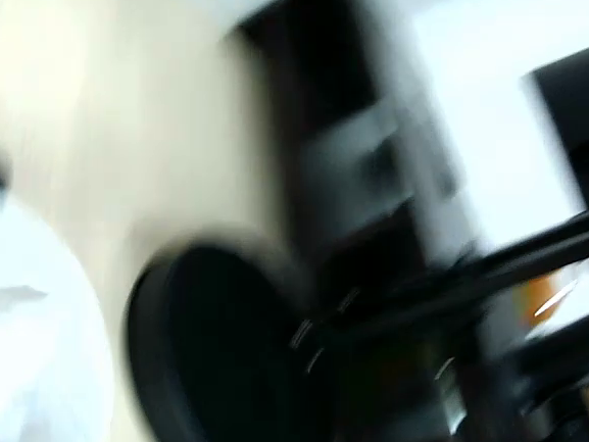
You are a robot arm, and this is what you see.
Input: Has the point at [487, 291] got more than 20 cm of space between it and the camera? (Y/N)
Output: Y.
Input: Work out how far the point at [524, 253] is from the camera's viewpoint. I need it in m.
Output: About 0.319 m.
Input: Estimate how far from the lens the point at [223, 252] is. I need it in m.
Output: About 0.383 m.
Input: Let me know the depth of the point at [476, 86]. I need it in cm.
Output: About 57.3 cm.
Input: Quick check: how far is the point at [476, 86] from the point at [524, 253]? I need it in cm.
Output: About 30.1 cm.
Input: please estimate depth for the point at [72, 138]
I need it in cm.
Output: About 32.3 cm.
